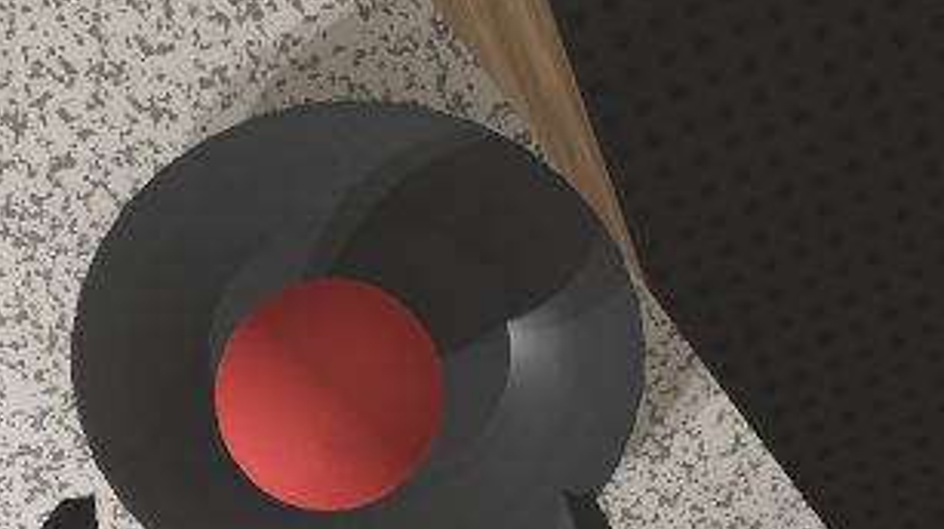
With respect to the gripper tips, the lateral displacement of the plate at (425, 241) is 0.023 m to the right.
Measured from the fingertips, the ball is 0.028 m away.
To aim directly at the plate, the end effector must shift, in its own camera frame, up.
